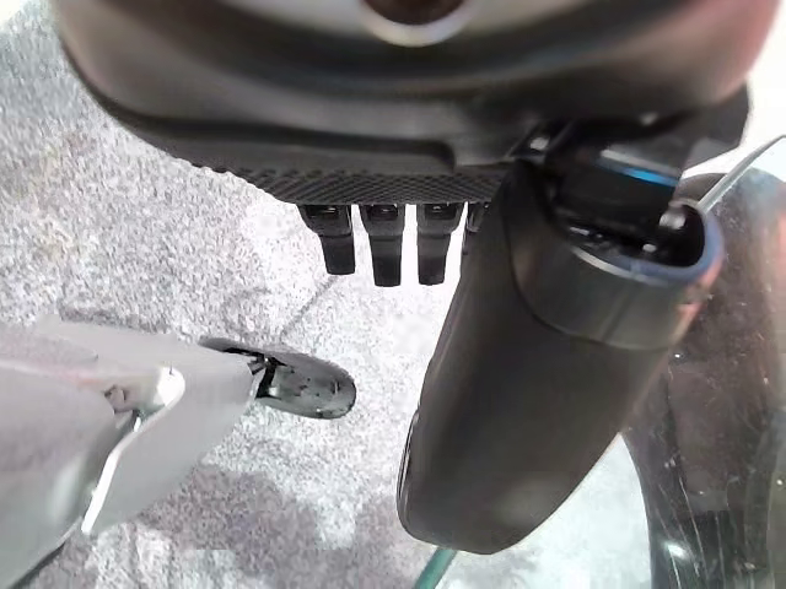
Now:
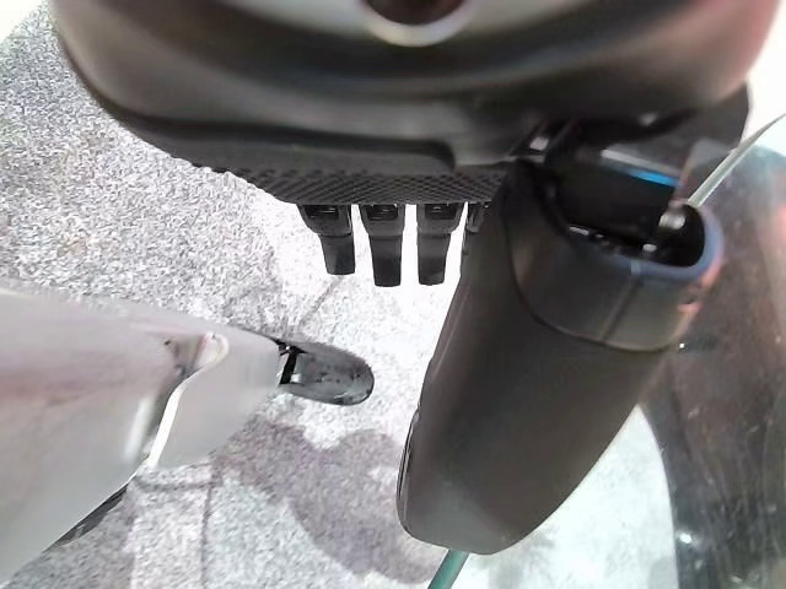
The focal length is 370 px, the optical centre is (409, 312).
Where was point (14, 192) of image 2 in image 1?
out of view
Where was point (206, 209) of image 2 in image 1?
[189, 214]
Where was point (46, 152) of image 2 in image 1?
[25, 153]
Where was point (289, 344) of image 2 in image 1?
[268, 355]
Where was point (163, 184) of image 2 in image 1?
[146, 188]
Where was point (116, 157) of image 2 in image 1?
[97, 159]
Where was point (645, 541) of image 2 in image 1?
[629, 565]
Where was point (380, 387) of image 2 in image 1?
[362, 400]
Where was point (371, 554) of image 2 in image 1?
[346, 574]
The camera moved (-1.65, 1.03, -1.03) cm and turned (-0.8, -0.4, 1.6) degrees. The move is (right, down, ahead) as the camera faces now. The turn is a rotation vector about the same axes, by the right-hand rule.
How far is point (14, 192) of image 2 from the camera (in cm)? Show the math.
In image 1: out of view, so can't triangulate
Depth by eye ≈ 40.8 cm
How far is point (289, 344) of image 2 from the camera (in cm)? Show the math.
In image 1: (268, 355)
Lens distortion: small
Corrected for the turn = (268, 355) rotated by (0.8, 0.4, -1.6) degrees = (272, 354)
Disparity in x = 272 − 289 = -17 px
Pixels from centre = 272 − 409 = -137 px
Depth = (focal length × move right − pixels from centre × move ahead) ÷ disparity = (370 × (-1.65) − (-137) × (-1.03)) ÷ (-17) = (-610.5 − 141.11) ÷ (-17) = -751.61 ÷ (-17) = 44.2 cm
